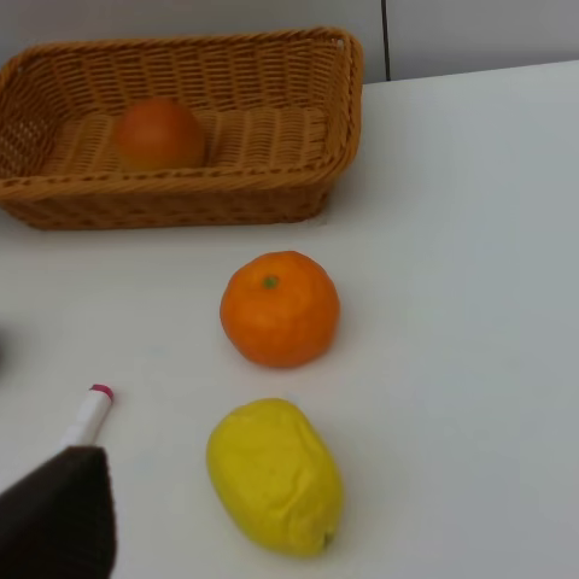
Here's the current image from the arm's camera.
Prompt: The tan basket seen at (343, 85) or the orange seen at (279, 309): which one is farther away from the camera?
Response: the tan basket

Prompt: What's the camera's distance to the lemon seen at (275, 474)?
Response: 34.6 centimeters

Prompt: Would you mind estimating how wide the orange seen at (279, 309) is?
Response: 6.9 centimeters

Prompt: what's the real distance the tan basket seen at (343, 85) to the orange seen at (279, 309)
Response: 23.2 centimeters

